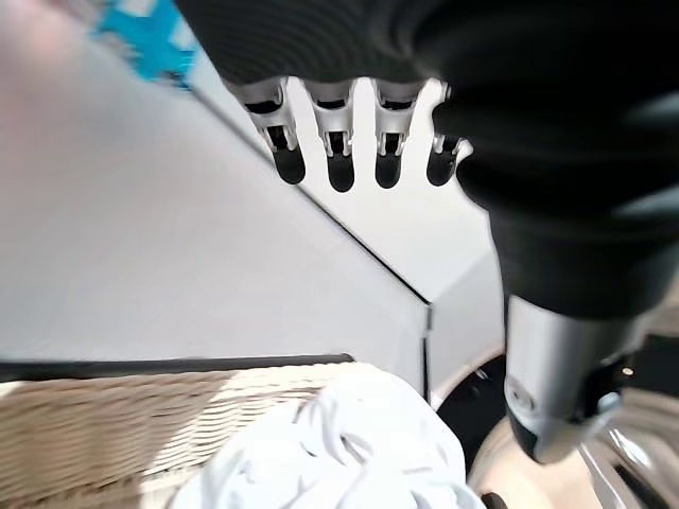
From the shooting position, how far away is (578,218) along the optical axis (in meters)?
0.05

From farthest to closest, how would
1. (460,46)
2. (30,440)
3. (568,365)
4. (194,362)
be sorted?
(194,362) → (30,440) → (568,365) → (460,46)

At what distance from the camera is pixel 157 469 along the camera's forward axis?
0.656ft

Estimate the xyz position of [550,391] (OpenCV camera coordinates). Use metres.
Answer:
(0.047, 0.027, 0.076)

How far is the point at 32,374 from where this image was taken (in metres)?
0.18

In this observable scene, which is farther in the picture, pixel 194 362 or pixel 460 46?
pixel 194 362

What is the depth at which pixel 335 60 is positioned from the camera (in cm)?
6.9

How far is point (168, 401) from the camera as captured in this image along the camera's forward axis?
198 mm

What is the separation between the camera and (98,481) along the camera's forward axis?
0.18 metres

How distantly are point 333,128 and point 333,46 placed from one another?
99mm

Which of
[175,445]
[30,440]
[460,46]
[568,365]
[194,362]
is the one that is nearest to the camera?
[460,46]

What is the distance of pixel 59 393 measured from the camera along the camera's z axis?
160 mm

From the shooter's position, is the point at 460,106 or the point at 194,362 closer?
the point at 460,106

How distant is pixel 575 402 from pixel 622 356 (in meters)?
0.02

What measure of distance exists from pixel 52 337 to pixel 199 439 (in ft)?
0.39

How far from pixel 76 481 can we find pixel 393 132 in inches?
9.44

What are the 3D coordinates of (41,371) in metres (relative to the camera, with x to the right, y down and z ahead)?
(-0.177, 0.058, 0.193)

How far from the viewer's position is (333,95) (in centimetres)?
12.7

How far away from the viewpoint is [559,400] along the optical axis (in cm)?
7.7

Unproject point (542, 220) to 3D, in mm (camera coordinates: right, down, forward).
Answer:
(32, -9, 54)

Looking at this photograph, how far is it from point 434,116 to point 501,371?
39.9 centimetres

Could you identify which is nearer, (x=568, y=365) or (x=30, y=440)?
(x=568, y=365)

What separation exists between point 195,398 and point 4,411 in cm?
8.7
